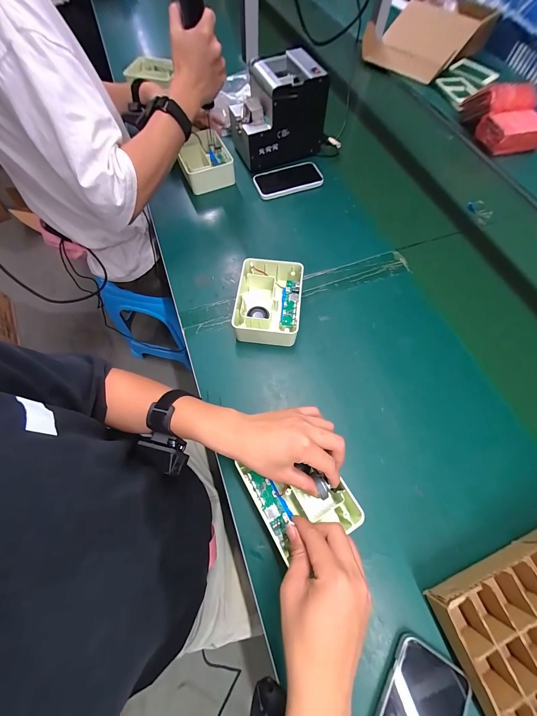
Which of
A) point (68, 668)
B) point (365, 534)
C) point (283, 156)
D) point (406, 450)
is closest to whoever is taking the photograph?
point (68, 668)

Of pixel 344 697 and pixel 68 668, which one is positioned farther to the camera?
pixel 344 697

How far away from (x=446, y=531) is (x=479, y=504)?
0.205ft

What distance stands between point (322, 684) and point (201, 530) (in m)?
0.240

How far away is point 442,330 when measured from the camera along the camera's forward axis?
1.534 ft

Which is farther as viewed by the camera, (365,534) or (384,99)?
(384,99)

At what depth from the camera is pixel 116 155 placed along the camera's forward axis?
43.5 centimetres

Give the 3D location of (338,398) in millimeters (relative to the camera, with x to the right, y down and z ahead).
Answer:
(109, 64, 422)

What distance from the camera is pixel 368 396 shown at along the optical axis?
41.4 centimetres

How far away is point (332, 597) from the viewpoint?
229 mm

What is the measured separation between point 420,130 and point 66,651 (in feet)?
4.325

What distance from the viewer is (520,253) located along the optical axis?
619 mm

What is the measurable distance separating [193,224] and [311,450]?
0.581 m

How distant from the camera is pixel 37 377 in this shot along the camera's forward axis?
269 millimetres

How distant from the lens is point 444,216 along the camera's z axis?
57.3 cm

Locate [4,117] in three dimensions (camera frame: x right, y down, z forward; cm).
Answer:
(-40.0, -36.5, 40.7)

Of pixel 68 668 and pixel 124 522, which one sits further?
pixel 124 522

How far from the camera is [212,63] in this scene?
469mm

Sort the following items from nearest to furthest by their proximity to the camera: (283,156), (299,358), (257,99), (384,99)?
(299,358), (257,99), (283,156), (384,99)

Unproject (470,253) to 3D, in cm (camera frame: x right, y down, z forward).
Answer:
(42.0, -21.6, 55.8)

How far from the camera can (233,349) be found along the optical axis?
46.6 cm

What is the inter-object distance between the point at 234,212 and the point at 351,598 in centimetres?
69.0

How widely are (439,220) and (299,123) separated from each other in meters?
0.365
